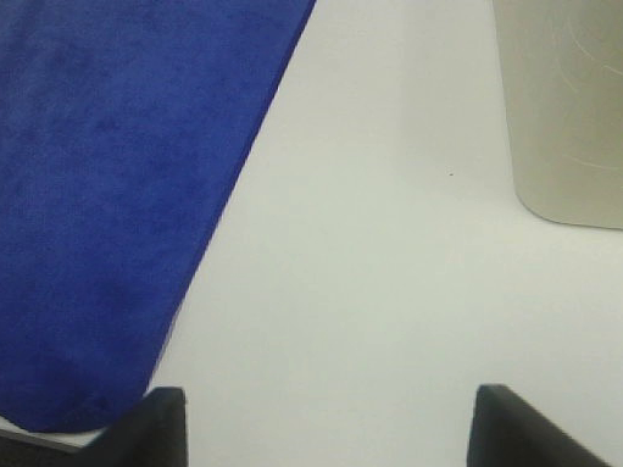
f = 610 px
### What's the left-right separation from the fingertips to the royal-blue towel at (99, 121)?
left by 157 mm

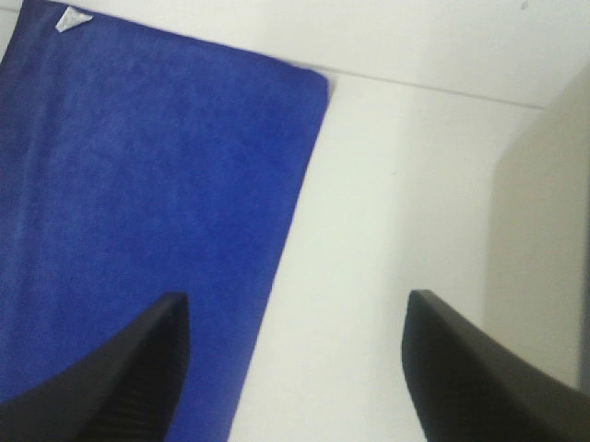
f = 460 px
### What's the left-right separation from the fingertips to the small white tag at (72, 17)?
left by 203 mm

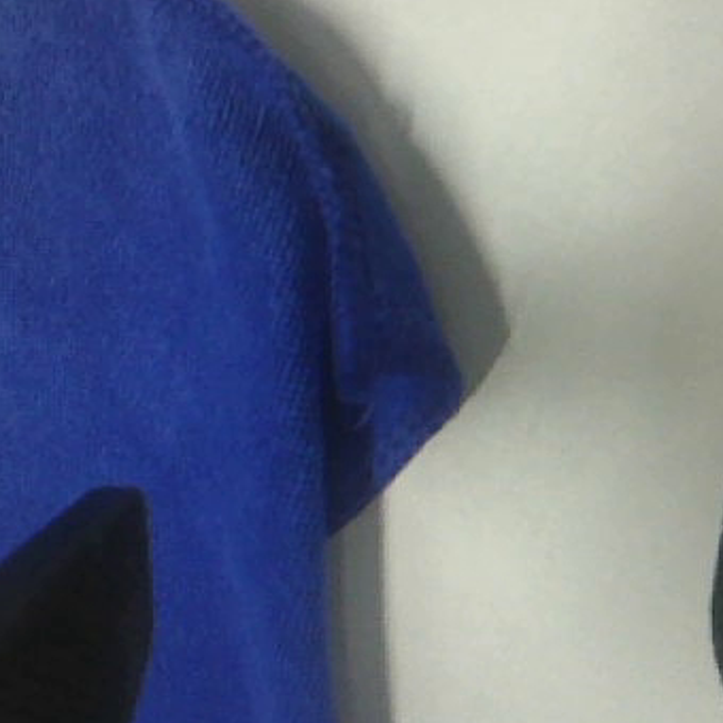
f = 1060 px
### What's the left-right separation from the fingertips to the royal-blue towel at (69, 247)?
left by 62 mm

